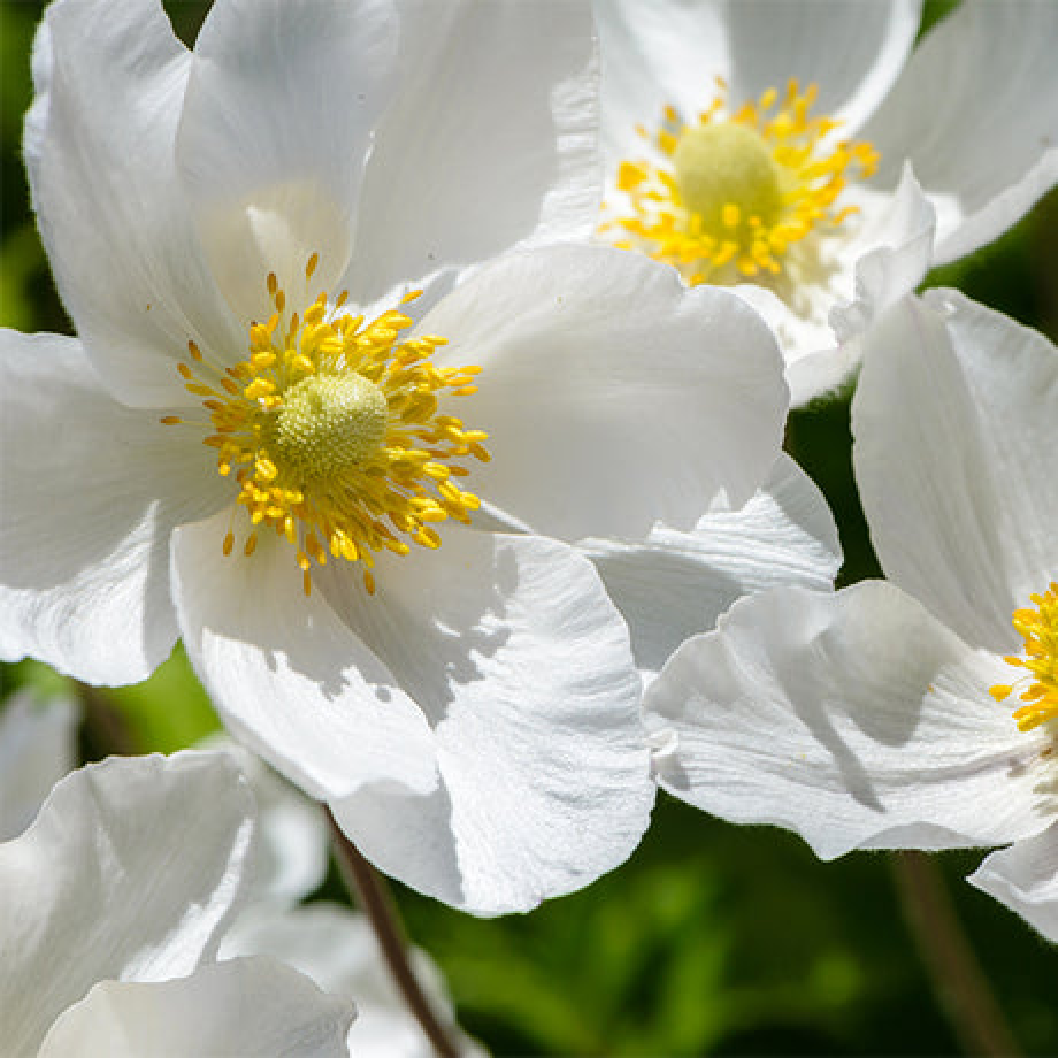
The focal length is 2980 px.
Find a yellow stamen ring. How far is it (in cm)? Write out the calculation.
Position in the image: (339, 433)
Opposite edges: (189, 343), (468, 520)
Size in the image = √((468 - 189)² + (520 - 343)²) = 330 px
Actual size ≈ 2.1 cm
Distance = focal length · actual size / size in the image = 2980 · 2.1 / 330 = 19.0 cm
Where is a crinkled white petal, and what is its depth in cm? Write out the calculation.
Position in the image: (504, 721)
Opposite edges: (481, 532), (523, 909)
Size in the image = √((523 - 481)² + (909 - 532)²) = 379 px
Actual size ≈ 2.4 cm
Distance = focal length · actual size / size in the image = 2980 · 2.4 / 379 = 18.9 cm
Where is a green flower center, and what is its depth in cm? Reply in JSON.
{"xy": [330, 424], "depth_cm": 19.0}
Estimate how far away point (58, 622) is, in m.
0.177
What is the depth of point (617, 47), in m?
0.232
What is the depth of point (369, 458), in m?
0.193
